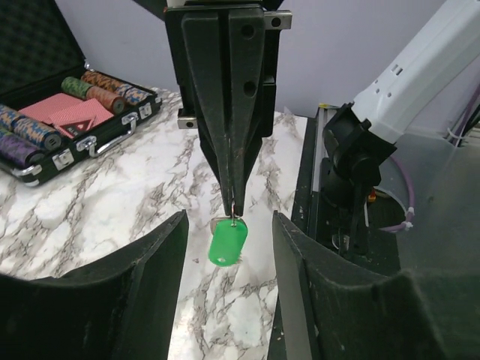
The green key at (229, 239) lies roughly 45 millimeters from the fingertips.
